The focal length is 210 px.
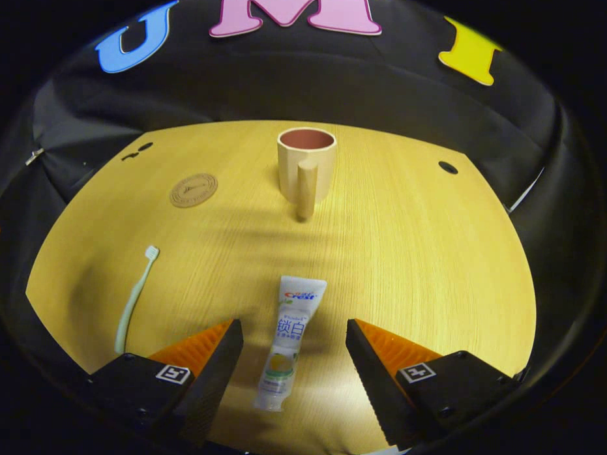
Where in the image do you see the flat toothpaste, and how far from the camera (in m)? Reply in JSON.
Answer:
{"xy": [288, 343], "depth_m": 0.162}

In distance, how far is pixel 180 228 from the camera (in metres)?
0.273

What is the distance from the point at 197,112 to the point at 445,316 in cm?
78.0

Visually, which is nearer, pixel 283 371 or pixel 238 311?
pixel 283 371

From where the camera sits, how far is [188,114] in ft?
1.612

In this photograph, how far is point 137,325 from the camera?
171mm

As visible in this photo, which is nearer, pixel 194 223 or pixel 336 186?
pixel 194 223

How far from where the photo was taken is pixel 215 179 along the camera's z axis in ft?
1.130

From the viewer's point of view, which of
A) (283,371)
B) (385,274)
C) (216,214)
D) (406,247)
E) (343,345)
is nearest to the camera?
(283,371)

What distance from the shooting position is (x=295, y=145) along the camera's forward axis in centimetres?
30.1

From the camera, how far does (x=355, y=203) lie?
12.27 inches

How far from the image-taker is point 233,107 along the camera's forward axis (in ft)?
1.564

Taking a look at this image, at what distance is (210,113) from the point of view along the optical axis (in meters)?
0.498

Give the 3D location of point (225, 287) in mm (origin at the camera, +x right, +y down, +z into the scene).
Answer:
(-89, 79, 220)

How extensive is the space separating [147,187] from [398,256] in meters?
0.472

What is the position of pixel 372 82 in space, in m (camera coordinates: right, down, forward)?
(0.163, -0.373, 0.348)

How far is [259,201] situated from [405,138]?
458 millimetres

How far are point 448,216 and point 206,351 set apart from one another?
38.3 centimetres
